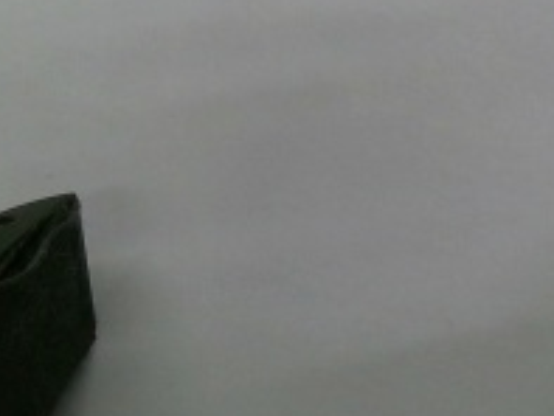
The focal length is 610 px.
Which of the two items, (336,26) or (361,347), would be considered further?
(336,26)

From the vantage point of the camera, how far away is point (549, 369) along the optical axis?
0.087 m

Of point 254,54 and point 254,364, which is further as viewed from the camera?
point 254,54

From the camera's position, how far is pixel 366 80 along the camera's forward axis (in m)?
0.114

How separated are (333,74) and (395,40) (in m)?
0.014

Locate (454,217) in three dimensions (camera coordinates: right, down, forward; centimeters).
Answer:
(3.0, 0.2, 10.0)

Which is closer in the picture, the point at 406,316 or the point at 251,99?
the point at 406,316

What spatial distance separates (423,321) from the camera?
0.278 feet

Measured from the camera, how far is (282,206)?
0.104 m

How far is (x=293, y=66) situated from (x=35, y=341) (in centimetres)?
6.8

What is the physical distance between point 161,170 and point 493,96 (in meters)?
0.062

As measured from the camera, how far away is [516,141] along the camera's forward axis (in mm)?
106

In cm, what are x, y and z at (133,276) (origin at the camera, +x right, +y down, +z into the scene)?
(-2.3, 1.1, 10.1)

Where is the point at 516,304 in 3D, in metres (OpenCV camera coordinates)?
(0.034, 0.014, 0.085)

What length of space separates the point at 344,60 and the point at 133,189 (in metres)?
0.046

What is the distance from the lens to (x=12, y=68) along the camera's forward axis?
122 mm

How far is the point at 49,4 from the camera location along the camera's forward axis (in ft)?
0.420

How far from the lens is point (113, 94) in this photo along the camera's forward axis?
11.8 centimetres

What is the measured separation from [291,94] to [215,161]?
19 mm

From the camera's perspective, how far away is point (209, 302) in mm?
99

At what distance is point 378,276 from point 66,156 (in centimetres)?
6.0
